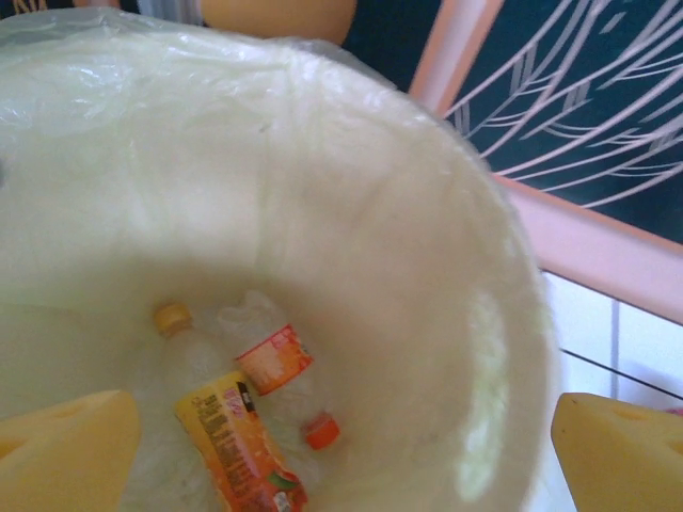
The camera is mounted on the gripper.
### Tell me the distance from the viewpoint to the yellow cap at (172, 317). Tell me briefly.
Looks like 15.0 inches.

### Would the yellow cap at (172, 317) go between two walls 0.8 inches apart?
no

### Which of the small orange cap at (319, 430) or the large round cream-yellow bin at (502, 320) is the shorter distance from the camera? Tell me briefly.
That's the large round cream-yellow bin.

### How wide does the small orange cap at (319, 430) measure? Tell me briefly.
Just about 1.2 inches.

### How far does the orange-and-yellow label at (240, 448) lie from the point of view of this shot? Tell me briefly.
Depth: 13.1 inches.

